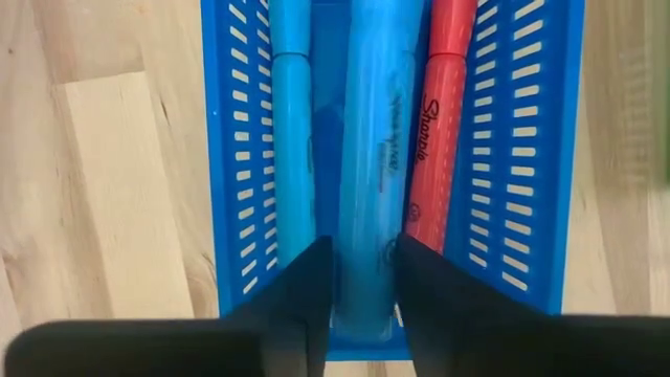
Operator: Give the lateral move that would center the gripper on the blue basket at pixel 523,157. [centimeters] Just the number. Count right as positive.
Robot: 5.9
Operator: Give the lateral move that would center the gripper on the red marker at pixel 434,137. [centimeters] Just the number. Positive means right.
Robot: 3.3
Operator: Give the lateral move that would center the gripper on the light blue marker at pixel 376,137. [centimeters] Just the number. Count right as positive.
Robot: 0.2
